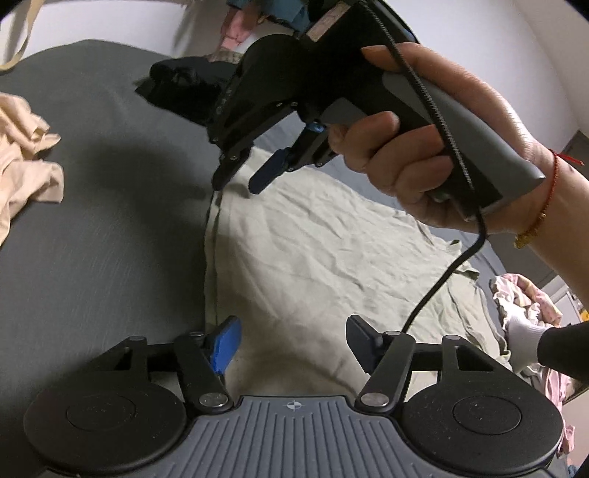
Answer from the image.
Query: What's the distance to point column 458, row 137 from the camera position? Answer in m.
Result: 0.099 meters
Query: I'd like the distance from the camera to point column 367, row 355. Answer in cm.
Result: 11.8 centimeters
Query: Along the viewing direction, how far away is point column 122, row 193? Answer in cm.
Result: 18.6 centimeters
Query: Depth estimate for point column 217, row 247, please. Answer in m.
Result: 0.207 meters
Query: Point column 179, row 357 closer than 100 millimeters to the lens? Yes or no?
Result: Yes
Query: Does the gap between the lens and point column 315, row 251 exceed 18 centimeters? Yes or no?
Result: Yes
